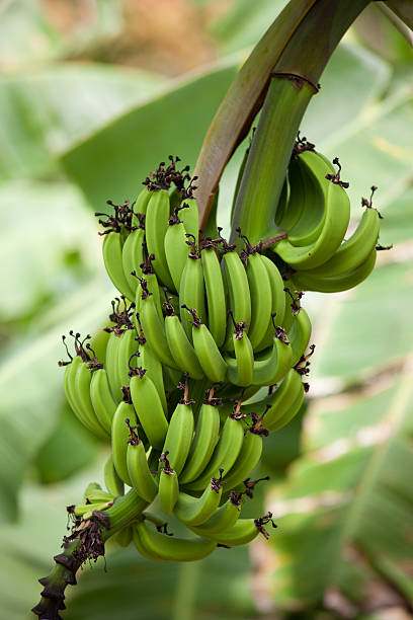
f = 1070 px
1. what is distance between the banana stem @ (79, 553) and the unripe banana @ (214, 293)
It comes to 0.40 m.
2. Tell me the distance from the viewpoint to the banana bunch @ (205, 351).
The camera is 1.46 m from the banana bunch @ (205, 351).
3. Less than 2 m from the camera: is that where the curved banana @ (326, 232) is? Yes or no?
yes
